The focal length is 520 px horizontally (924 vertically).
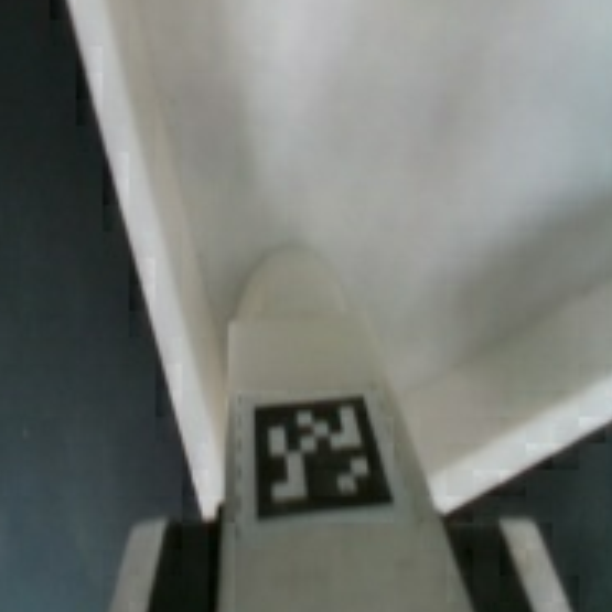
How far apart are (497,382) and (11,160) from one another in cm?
13.1

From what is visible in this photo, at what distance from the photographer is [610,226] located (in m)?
0.144

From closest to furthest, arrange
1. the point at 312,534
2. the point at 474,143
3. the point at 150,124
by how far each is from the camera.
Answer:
the point at 312,534 → the point at 150,124 → the point at 474,143

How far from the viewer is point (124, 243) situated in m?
0.140

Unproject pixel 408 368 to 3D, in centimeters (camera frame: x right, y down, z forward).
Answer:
(2.9, 1.0, 14.8)

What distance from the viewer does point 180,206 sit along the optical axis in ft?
0.429

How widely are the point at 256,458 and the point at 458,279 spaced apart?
84 mm

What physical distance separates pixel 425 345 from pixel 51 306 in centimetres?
10.3

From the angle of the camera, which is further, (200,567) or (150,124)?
(150,124)

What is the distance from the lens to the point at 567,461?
16.2 cm

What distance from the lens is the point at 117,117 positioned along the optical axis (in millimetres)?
103

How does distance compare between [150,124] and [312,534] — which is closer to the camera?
[312,534]

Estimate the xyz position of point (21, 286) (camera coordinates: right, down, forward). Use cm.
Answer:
(-7.7, -0.3, 14.0)

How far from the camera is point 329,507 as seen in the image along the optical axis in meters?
0.072

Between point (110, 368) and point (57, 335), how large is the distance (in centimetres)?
1.5

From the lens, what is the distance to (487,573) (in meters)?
0.071

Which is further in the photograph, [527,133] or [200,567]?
[527,133]

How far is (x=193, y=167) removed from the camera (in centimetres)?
13.2

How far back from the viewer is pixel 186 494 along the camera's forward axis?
0.512 feet

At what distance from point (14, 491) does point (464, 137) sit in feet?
0.456

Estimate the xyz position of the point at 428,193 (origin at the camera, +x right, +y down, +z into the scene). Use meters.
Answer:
(0.032, -0.017, 0.139)

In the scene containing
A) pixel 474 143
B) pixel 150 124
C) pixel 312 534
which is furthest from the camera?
pixel 474 143

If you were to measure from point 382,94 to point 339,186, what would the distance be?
0.017 m
